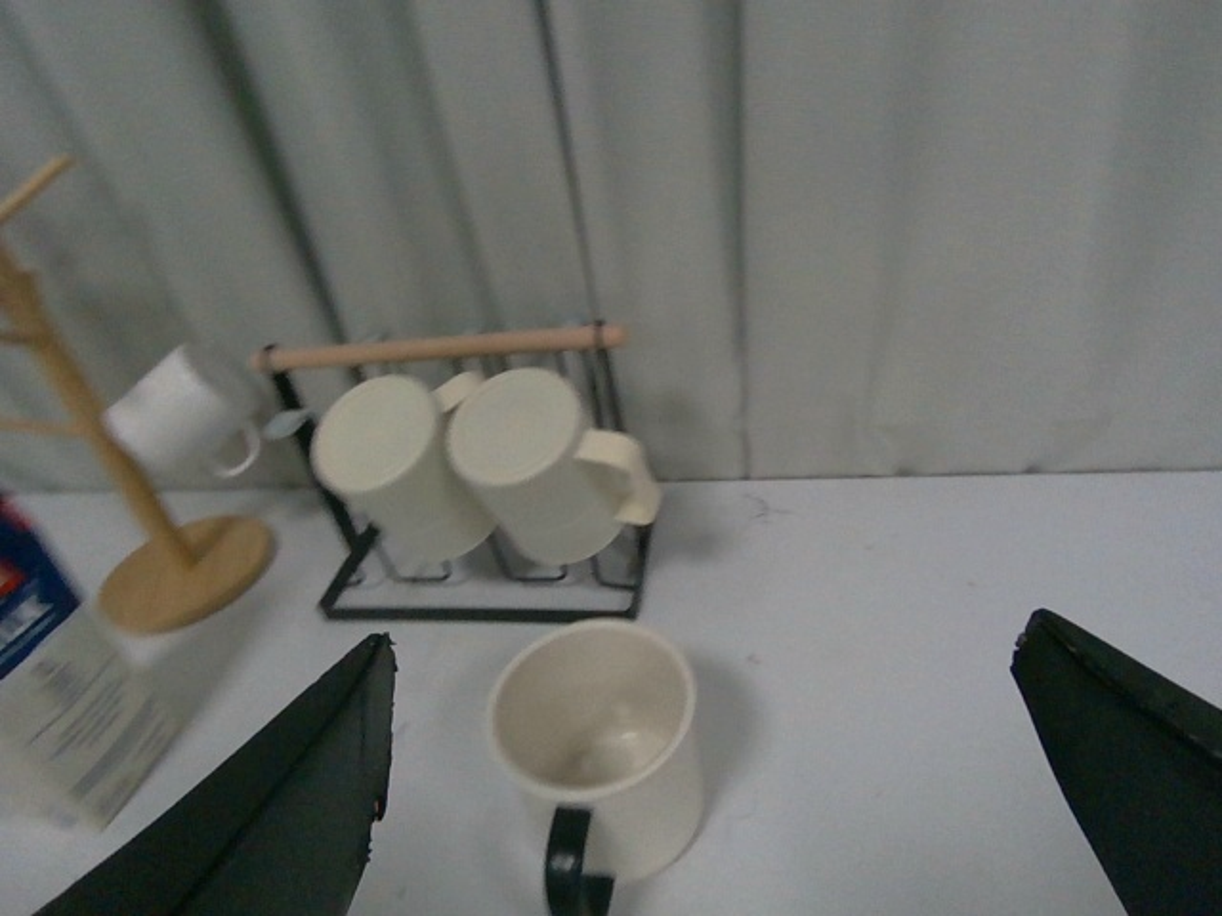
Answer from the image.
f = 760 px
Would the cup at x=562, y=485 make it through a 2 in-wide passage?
No.
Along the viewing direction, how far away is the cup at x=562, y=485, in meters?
Roughly 0.401 m.
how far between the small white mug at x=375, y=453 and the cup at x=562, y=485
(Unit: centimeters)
Roughly 10.4 cm.
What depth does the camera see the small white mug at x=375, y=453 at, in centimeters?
Roughly 41.2 cm.
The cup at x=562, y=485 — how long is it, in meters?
Roughly 0.118 m.
